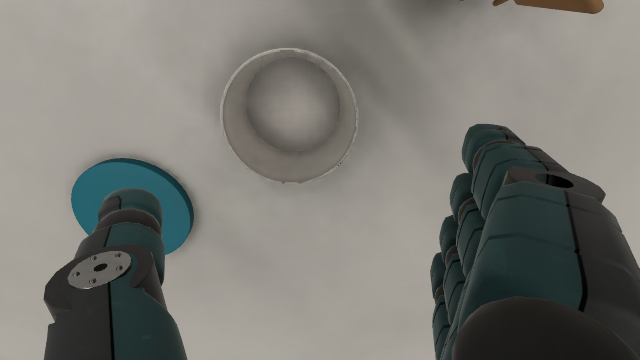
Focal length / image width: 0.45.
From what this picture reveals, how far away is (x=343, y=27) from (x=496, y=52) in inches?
5.05

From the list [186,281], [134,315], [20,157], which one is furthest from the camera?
[186,281]

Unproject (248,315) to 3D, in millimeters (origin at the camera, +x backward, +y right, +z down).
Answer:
(-369, -89, 168)

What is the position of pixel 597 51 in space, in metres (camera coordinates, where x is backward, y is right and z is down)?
(-0.247, 0.231, -0.107)

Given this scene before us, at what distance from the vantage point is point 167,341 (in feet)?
0.283

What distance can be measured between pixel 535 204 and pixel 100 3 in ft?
0.967

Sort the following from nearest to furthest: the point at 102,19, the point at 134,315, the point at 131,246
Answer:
the point at 134,315
the point at 131,246
the point at 102,19

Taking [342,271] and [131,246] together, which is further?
[342,271]

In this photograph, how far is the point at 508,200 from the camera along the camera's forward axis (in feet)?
0.257

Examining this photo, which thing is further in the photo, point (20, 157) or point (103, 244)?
point (20, 157)

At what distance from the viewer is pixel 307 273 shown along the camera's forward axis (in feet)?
1.123

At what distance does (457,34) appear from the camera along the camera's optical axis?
0.780ft

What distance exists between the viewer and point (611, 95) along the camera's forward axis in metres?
0.264

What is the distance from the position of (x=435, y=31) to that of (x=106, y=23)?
0.834 ft

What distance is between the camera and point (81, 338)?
80 millimetres

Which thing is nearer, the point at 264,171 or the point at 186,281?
the point at 264,171

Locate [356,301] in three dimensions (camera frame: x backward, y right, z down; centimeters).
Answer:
(-36.5, 4.5, 14.9)

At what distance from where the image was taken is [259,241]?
320 millimetres

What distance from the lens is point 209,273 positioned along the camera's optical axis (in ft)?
1.106

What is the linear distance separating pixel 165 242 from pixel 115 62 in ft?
0.562

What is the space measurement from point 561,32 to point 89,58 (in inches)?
14.91

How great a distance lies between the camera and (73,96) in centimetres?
24.8

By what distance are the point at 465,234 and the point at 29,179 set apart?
0.369 meters
